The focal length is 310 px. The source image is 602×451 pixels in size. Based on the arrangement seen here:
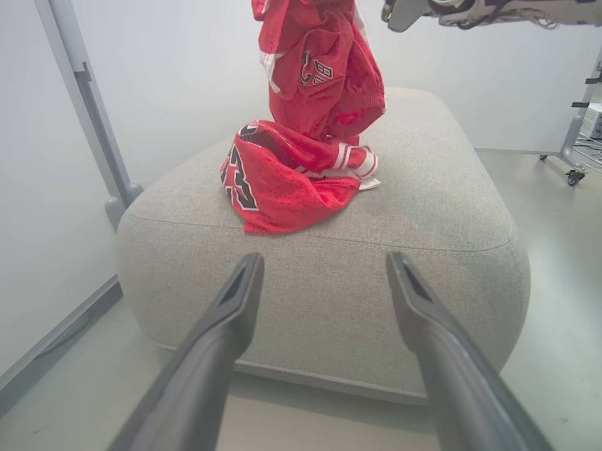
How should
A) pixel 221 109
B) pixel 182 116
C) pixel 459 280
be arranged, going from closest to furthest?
1. pixel 459 280
2. pixel 182 116
3. pixel 221 109

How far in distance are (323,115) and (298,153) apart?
2.00 inches

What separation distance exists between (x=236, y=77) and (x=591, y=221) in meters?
1.407

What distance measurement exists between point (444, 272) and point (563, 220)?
1.023m

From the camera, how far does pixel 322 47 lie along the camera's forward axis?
0.307 meters

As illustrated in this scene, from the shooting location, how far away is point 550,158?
1513mm

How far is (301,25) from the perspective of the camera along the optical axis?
0.299m

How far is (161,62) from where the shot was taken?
83.7 centimetres

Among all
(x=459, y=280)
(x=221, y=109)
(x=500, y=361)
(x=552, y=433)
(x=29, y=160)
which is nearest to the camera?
(x=459, y=280)

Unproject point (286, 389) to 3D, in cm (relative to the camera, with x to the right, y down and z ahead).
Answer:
(-2.7, 30.3, 55.1)

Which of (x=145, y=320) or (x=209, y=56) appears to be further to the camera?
(x=209, y=56)

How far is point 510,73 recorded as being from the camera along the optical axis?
4.048ft

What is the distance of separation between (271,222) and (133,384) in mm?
473

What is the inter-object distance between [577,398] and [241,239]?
2.123ft

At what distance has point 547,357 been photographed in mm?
549

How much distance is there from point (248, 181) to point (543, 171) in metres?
1.605

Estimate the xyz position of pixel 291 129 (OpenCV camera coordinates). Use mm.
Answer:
(-10, -110, 359)

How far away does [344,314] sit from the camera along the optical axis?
0.361m

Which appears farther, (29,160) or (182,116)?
(182,116)

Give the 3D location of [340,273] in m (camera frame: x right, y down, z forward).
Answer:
(0.045, 0.055, 0.346)

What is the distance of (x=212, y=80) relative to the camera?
42.14 inches

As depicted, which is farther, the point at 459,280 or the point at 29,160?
the point at 29,160

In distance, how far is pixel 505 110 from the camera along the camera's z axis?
1.317 m
